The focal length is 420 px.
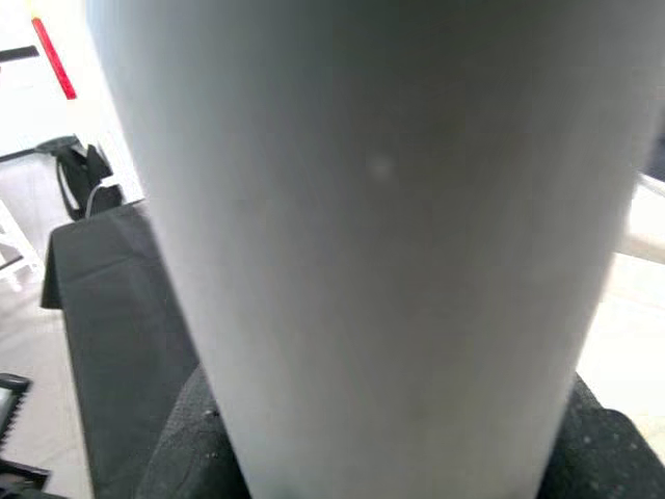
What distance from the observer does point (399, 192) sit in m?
0.04

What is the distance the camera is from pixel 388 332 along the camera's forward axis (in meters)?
0.04

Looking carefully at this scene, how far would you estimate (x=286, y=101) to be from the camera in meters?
0.04

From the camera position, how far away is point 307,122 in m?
0.04

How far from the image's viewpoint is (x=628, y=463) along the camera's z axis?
0.06m

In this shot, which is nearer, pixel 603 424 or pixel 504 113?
pixel 504 113

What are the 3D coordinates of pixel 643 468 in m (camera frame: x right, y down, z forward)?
(0.044, 0.032, 0.059)

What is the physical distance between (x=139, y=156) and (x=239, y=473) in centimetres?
4.7

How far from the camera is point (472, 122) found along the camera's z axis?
0.119 feet

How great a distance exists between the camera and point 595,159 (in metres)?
0.04

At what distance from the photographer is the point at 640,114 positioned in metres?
0.04

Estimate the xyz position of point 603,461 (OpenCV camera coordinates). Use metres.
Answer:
(0.039, 0.032, 0.060)

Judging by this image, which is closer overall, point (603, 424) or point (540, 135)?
point (540, 135)

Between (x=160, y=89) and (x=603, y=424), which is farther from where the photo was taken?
(x=603, y=424)

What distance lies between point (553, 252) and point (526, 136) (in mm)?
13

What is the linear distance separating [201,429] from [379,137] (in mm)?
52

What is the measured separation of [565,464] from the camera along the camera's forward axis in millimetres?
61

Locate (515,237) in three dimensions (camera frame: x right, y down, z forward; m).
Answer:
(0.018, 0.000, 0.042)

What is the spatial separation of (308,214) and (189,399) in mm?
45

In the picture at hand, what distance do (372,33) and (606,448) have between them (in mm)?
66
